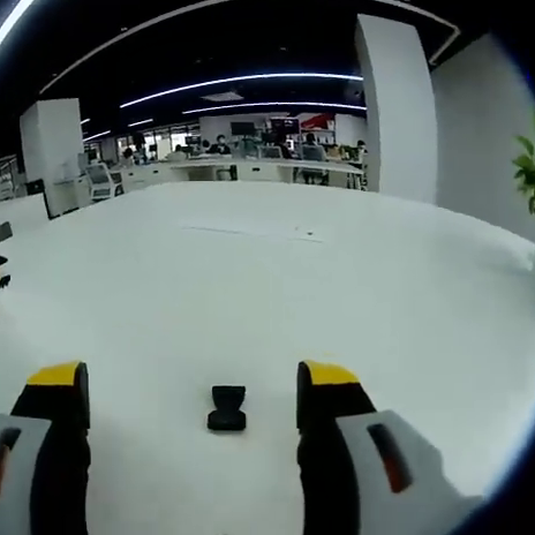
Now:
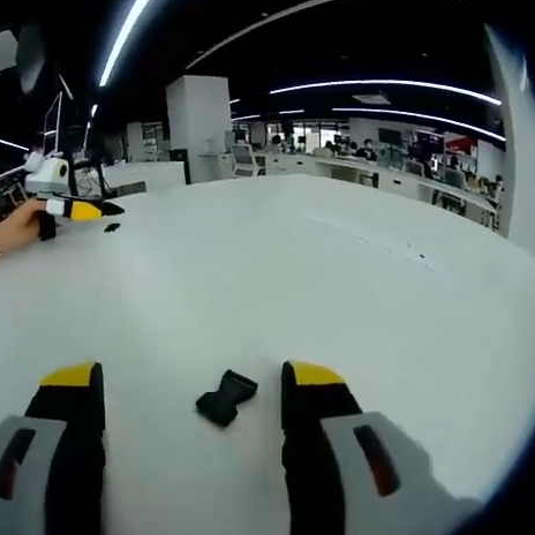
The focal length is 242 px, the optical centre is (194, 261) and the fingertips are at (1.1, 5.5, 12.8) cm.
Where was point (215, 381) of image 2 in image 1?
[207, 402]
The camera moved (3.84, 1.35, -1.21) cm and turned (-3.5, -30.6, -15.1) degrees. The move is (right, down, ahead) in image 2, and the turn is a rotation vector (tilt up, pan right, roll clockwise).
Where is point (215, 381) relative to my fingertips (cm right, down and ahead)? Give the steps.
Match in image 1: (207, 402)
Lens distortion: significant, but it mostly cancels in the depth
Corrected for the turn = (207, 402) rotated by (3.5, 30.6, 15.1) degrees = (306, 418)
Disparity in x = 306 - 215 = 91 px
Pixels from centre = 306 - 194 = 112 px
Depth = (focal length * move right - pixels from centre * move ahead) / disparity = (242 * 3.84 - 112 * (-1.21)) / 91 = (929.28 - (-135.52)) / 91 = 1064.8 / 91 = 11.7 cm
Right of the camera: about 1.1 cm
Down from the camera: about 6.4 cm
From the fingertips = (right, down, depth) - fingertips = (1.1, 6.4, 11.7) - (1.1, 5.5, 12.8) = (0.0, 0.9, -1.1) cm
If I closed now, would that point be between the fingertips? yes
